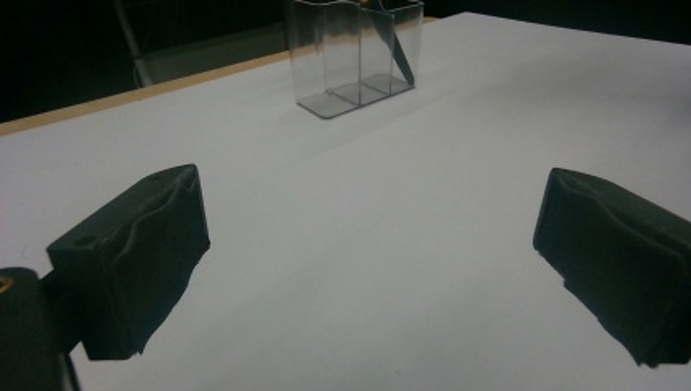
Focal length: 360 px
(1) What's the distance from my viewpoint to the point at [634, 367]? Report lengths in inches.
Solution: Around 6 in.
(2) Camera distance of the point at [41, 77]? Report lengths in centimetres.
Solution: Depth: 156 cm.
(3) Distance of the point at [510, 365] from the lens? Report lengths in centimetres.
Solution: Approximately 15 cm.
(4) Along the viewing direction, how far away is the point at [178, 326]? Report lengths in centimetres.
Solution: 17 cm, roughly.
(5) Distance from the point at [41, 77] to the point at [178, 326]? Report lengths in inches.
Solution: Looks like 77 in.
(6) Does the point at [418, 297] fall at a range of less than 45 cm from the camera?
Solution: yep
